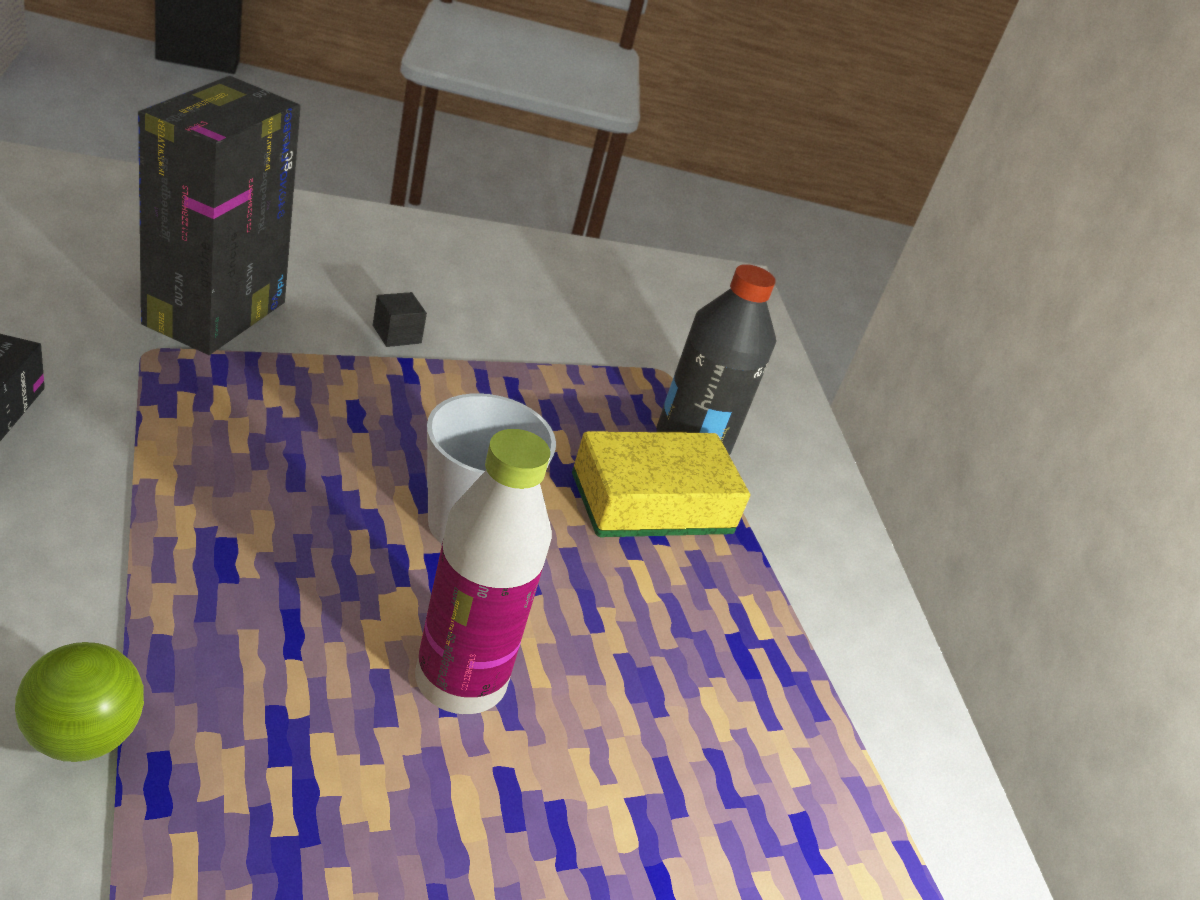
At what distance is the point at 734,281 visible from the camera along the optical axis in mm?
789

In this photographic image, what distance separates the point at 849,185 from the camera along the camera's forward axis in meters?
3.07

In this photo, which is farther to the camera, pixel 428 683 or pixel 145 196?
pixel 145 196

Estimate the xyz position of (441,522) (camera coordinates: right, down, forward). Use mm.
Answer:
(-101, 46, 706)

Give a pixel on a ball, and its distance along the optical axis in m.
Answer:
(79, 701), 0.511 m

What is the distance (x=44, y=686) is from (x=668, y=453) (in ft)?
1.40

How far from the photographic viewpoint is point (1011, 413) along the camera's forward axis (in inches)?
37.68

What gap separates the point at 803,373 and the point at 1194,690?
41.4cm

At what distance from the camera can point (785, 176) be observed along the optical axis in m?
3.06

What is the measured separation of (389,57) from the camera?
287.8cm

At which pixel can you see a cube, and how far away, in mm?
[399, 319], 867 mm

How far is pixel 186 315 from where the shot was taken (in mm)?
799

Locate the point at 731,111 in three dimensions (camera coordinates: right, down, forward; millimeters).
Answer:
(351, -903, 2946)

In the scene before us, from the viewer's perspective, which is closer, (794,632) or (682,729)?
(682,729)

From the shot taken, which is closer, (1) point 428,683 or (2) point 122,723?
(2) point 122,723

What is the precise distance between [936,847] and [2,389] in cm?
62.4

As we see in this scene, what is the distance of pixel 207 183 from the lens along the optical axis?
73.0 cm

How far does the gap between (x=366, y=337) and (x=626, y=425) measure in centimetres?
22.0

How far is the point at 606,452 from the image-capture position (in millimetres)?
773
